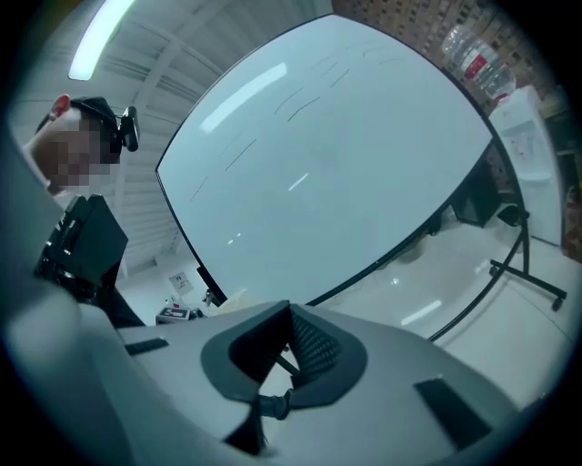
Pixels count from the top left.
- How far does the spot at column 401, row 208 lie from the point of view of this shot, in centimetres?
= 27.7
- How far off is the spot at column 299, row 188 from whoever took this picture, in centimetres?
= 33.8
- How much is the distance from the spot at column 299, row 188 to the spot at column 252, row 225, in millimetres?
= 168
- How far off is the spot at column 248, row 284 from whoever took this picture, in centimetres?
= 42.4
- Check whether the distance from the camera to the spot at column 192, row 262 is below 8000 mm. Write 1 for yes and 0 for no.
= 1
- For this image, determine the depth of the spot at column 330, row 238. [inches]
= 13.2
